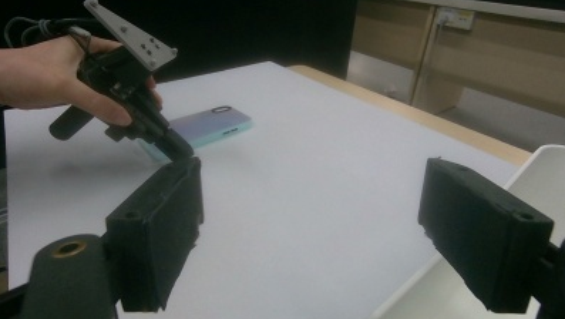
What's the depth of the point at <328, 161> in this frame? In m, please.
0.383 m.

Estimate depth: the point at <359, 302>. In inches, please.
Its depth is about 9.0 in.

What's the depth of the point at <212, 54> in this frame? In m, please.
The camera is 1.280 m from the point at <212, 54>.

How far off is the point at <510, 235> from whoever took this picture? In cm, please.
6.7 cm, roughly.

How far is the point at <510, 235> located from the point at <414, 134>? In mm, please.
Approximately 407 mm.

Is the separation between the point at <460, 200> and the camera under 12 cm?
yes

